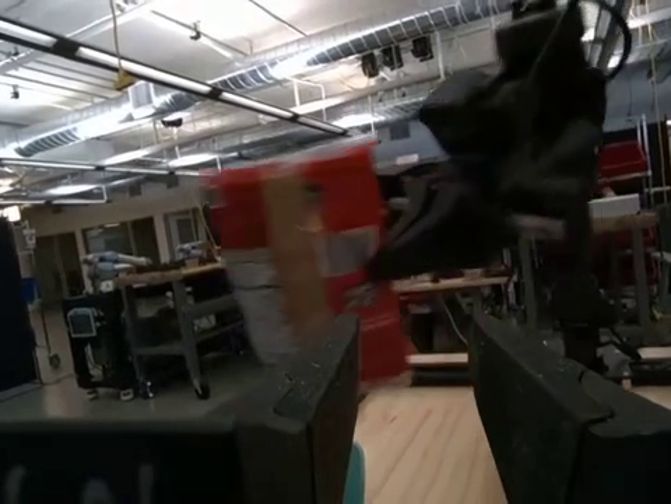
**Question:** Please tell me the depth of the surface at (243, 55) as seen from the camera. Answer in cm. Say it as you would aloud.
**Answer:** four hundred twenty-eight centimetres

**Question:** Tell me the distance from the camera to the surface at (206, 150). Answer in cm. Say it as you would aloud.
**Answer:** five hundred sixty-nine centimetres

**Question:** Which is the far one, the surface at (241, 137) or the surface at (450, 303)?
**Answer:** the surface at (241, 137)

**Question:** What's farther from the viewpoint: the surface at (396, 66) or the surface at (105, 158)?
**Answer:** the surface at (105, 158)

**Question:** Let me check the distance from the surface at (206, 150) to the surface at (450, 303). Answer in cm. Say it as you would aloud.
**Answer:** three hundred seventy-one centimetres

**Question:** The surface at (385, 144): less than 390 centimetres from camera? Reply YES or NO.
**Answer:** NO

